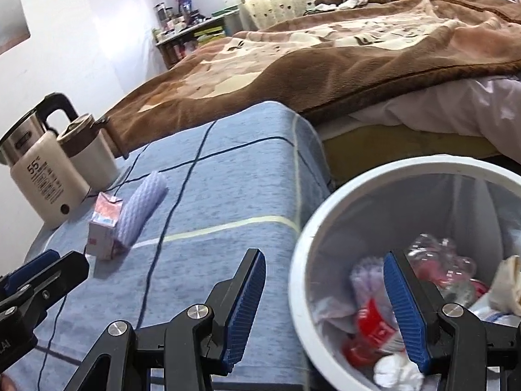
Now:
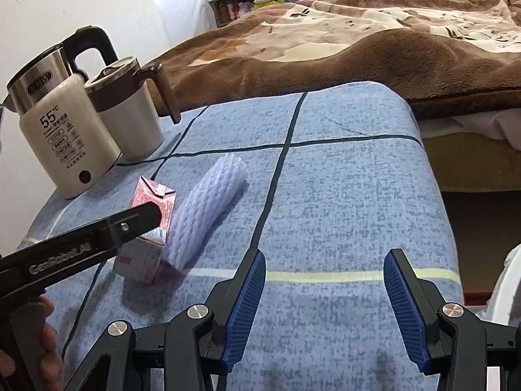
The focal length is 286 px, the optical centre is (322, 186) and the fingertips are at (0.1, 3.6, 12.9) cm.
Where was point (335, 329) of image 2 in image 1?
[203, 258]
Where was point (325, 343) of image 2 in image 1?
[196, 267]
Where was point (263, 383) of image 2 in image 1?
[163, 296]
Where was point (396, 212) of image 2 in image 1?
[251, 187]
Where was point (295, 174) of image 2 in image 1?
[196, 177]
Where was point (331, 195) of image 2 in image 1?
[214, 185]
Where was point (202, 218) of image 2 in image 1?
[138, 213]
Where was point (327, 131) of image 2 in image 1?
[222, 145]
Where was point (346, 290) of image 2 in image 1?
[212, 236]
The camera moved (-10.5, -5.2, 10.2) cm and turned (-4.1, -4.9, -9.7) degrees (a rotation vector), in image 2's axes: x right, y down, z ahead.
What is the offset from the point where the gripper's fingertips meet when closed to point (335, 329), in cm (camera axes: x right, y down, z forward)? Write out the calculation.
In image 1: (203, 258)
Lens distortion: too large to triangulate
Depth ≈ 15.1 cm
Right of the camera ≈ 0.7 cm
Down from the camera ≈ 8.3 cm
From the fingertips = (right, down, depth) - fingertips = (0.7, 8.3, 15.1) - (0.1, 3.6, 12.9) = (0.6, 4.7, 2.2) cm
Is that point where the fingertips would close? no
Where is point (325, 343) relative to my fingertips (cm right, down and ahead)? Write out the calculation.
In image 1: (196, 267)
Lens distortion: too large to triangulate
Depth ≈ 14.5 cm
Right of the camera ≈ 0.1 cm
Down from the camera ≈ 9.0 cm
From the fingertips = (right, down, depth) - fingertips = (0.1, 9.0, 14.5) - (0.1, 3.6, 12.9) = (0.0, 5.4, 1.6) cm
Is that point where the fingertips would close? no
